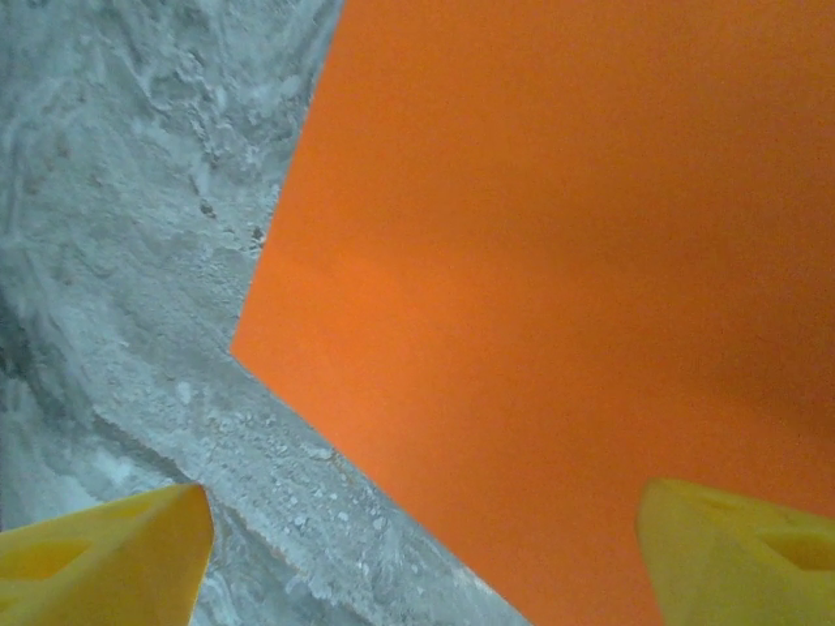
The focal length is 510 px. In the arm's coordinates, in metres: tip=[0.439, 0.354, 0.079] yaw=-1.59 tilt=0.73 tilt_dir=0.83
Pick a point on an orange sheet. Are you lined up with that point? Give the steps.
Orange sheet: at (543, 292)
Spot straight below the gripper: (538, 443)
Error right in the picture ≈ 0.003 m
Error up in the picture ≈ 0.041 m
Picture right, in the arm's axes = (cos(yaw), sin(yaw)) = (cos(-1.59), sin(-1.59)) = (-0.019, -1.000)
Picture up, in the arm's axes = (-sin(yaw), cos(yaw)) = (1.000, -0.019)
Move = error right · picture right + error up · picture up = 0.003 · (-0.019, -1.000) + 0.041 · (1.000, -0.019) = (0.041, -0.004) m
Goal = tip + move = (0.439, 0.354) + (0.041, -0.004) = (0.480, 0.350) m
Distance to move = √(0.041² + (-0.004)²) = 0.041 m
Lined up (within 0.02 m)? 0.041 ≥ 0.02, so no
